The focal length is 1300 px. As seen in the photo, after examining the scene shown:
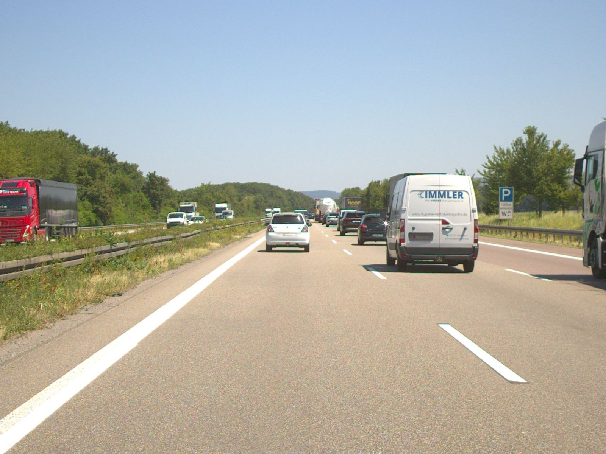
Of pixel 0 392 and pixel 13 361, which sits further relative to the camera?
pixel 13 361

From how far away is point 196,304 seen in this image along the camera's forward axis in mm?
20886

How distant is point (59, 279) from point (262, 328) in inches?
228

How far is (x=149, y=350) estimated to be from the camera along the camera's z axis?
1423 centimetres

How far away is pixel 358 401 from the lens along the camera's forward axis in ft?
34.4

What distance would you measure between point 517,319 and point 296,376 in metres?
7.31

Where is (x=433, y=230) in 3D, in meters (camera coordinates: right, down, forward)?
(3.16, 0.08, 31.40)

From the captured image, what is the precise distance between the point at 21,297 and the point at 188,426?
10.3m

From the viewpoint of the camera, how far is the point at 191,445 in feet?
28.0

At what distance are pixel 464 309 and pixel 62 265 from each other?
7347 millimetres

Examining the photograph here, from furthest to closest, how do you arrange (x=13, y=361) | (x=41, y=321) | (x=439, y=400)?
(x=41, y=321), (x=13, y=361), (x=439, y=400)

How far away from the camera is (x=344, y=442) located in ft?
28.4

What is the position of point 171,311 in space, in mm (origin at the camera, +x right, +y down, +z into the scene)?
(-2013, 1279, 19867)

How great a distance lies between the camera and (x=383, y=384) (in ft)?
38.0

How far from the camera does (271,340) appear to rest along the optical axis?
50.5ft

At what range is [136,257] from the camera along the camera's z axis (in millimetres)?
31076

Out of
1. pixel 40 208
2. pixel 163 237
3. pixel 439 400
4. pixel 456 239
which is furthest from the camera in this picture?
pixel 40 208

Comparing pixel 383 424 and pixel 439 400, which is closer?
pixel 383 424

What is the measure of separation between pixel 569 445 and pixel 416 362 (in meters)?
4.75

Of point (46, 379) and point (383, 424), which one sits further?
point (46, 379)

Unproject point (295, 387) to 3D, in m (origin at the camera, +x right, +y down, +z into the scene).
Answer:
(-0.07, 1.40, 11.43)

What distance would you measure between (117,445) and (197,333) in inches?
297

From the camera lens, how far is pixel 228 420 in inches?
375
